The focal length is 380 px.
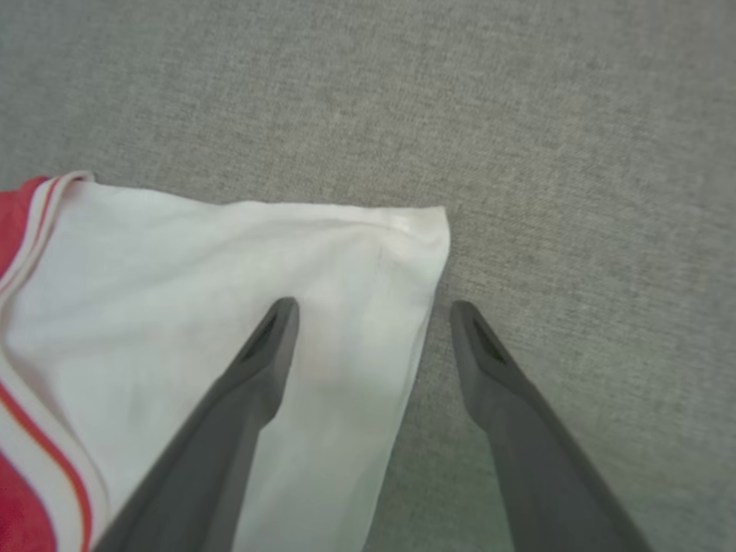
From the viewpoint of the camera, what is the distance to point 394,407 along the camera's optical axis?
4.24 inches

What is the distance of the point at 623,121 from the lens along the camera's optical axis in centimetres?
10.9

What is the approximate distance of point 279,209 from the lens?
0.385 ft

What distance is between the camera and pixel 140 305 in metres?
0.11

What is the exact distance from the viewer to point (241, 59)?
12.7 cm

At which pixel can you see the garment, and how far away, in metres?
(213,292), 0.111 metres

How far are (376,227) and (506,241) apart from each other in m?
0.04

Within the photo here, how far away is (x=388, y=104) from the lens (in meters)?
0.12

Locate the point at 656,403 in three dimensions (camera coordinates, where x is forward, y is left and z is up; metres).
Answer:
(0.101, -0.076, -0.034)

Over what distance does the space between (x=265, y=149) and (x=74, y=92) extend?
0.08 m

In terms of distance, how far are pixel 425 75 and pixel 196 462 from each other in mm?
117

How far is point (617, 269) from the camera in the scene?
10.5 cm

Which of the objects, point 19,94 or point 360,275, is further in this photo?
point 19,94

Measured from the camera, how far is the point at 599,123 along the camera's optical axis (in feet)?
0.36

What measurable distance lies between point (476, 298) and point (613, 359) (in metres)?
0.04

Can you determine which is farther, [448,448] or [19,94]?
[19,94]

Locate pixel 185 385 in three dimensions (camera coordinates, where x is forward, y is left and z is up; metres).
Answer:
(0.108, 0.052, -0.032)
